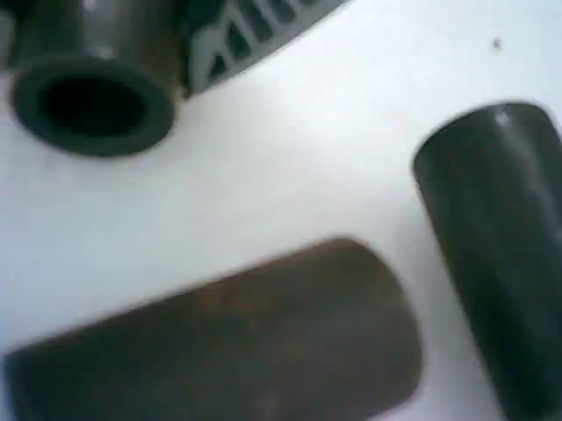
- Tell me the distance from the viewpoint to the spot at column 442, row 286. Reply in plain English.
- From the lens, the spot at column 442, row 286 is about 0.145 meters away.
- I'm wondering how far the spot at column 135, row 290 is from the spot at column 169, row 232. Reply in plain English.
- Taking depth into account, the spot at column 169, row 232 and the spot at column 135, row 290 are 0.031 meters apart.
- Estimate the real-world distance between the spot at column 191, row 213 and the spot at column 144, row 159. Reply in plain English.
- Straight-line distance, the spot at column 191, row 213 to the spot at column 144, row 159: 0.023 meters.
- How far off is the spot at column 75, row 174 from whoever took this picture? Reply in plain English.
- The camera sees the spot at column 75, row 174 at a depth of 0.128 meters.
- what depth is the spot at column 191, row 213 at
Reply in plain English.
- The distance from the camera to the spot at column 191, row 213 is 0.131 meters.
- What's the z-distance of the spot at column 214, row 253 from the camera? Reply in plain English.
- The spot at column 214, row 253 appears at a camera distance of 0.138 meters.
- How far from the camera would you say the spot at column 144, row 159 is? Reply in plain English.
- The spot at column 144, row 159 lies at roughly 0.124 meters from the camera.
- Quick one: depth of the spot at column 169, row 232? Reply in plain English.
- From where the picture was taken, the spot at column 169, row 232 is about 0.136 meters away.
